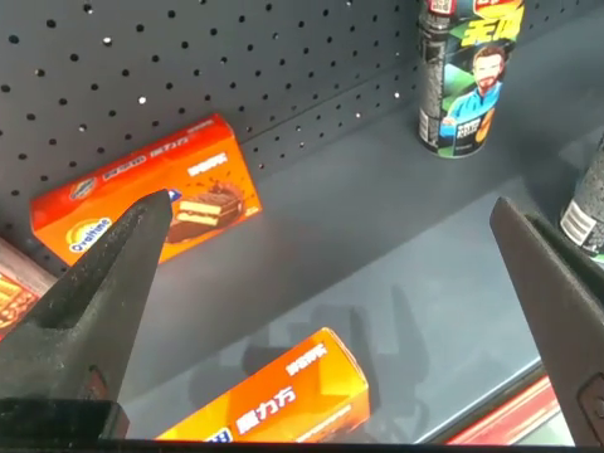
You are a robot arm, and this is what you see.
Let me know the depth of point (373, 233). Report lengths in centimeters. Estimated at 38.2 centimeters.
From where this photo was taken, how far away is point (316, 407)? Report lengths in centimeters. Roughly 20.9 centimeters from the viewpoint.
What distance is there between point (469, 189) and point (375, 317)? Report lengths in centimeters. 16.2 centimeters
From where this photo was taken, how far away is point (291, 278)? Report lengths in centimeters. Roughly 36.6 centimeters from the viewpoint.
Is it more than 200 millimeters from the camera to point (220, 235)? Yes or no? Yes.
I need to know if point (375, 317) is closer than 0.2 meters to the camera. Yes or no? No.
